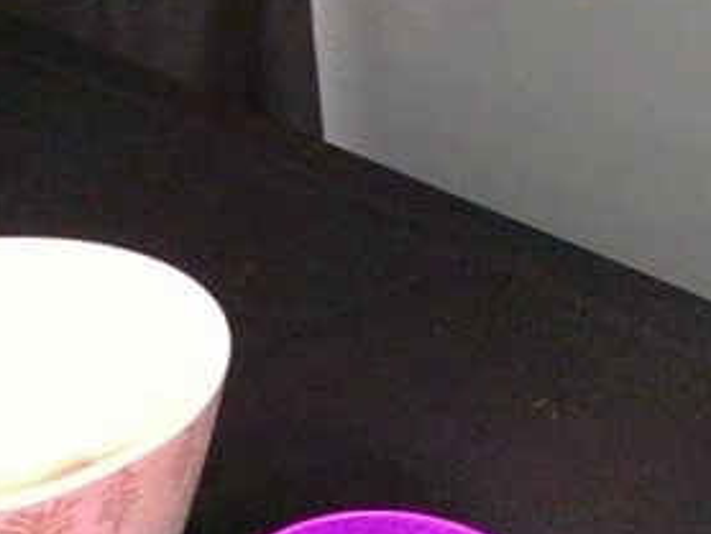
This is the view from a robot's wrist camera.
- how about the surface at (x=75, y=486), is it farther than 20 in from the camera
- Nope
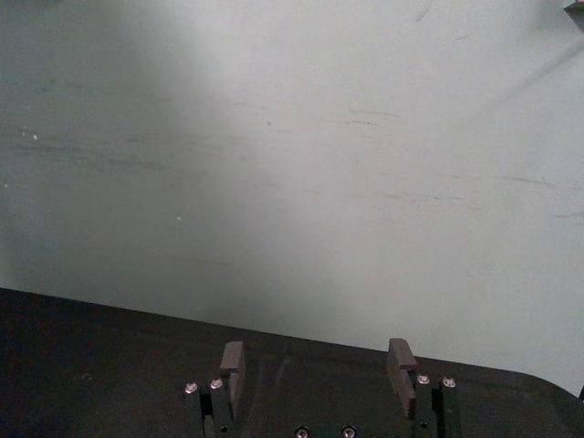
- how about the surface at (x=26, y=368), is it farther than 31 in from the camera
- Nope
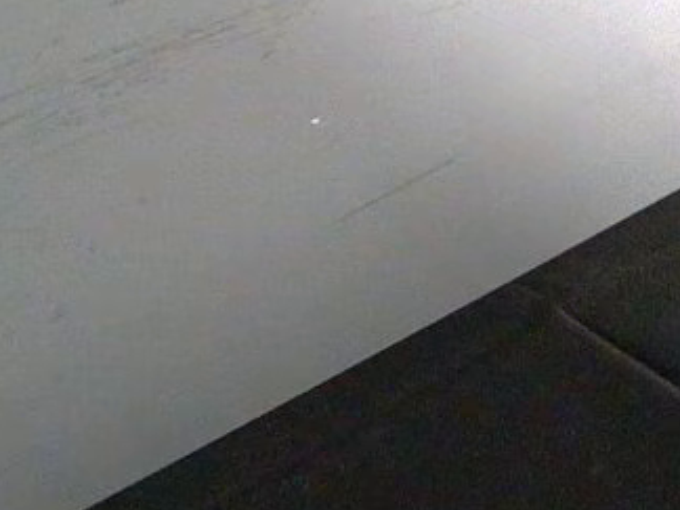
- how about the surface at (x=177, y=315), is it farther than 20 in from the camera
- Yep
